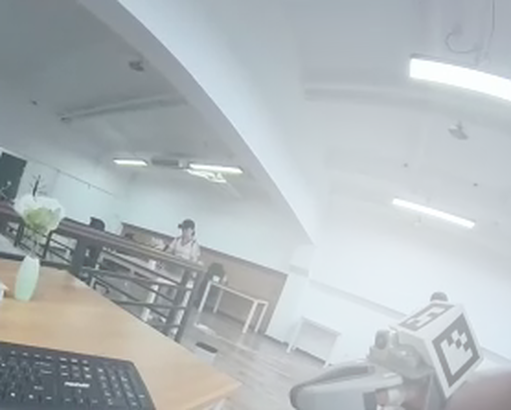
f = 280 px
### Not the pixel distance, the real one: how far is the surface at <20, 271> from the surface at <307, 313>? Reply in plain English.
About 5.17 m, straight-line.

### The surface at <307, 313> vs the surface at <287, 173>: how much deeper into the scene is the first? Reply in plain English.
Roughly 1.47 m farther from the camera.

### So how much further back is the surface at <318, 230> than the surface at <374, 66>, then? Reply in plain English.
2.62 m behind.

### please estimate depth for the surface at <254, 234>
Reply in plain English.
5.86 m, roughly.

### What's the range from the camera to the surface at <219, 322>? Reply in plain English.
That's 4.93 m.

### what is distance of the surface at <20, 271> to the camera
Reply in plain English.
0.55 m from the camera.

